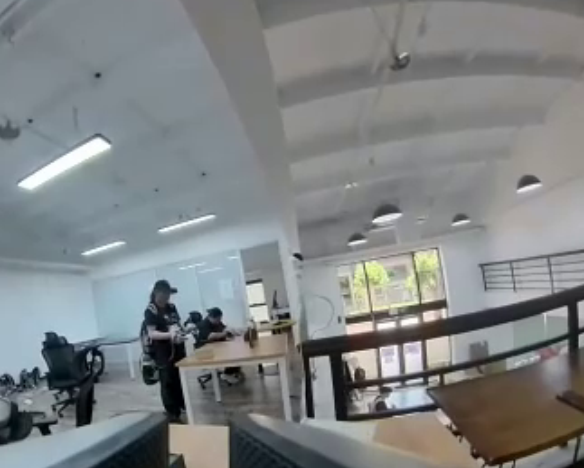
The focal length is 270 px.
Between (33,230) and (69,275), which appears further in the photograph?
(69,275)

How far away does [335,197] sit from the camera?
678.6 centimetres

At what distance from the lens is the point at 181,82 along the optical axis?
2827 millimetres

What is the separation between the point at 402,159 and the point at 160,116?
461.2cm

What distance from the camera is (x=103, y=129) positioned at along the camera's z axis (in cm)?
292.2

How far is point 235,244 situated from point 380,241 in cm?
377.4

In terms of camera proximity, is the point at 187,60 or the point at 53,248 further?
the point at 53,248

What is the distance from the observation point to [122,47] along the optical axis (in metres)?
2.075

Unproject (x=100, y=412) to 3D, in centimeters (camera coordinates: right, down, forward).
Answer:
(-231.5, 227.8, 237.7)

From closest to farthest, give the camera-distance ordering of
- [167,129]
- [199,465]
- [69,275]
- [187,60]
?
[199,465] → [187,60] → [167,129] → [69,275]

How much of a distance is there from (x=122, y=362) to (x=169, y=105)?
5224 mm

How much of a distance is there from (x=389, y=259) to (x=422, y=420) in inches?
270.86

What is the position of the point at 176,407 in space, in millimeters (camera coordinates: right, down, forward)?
(-1181, 1925, 2425)

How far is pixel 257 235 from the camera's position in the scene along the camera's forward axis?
20.049ft

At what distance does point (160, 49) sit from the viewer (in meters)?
2.303

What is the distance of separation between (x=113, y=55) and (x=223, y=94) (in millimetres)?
1429

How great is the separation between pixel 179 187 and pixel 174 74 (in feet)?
8.994

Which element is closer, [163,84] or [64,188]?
[163,84]

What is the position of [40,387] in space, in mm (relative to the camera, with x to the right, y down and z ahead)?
(-4681, 2906, 3169)

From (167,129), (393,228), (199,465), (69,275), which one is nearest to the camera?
(199,465)

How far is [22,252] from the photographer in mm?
3848

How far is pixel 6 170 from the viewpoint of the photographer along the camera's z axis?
2.538 meters

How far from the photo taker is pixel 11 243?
364.6 centimetres
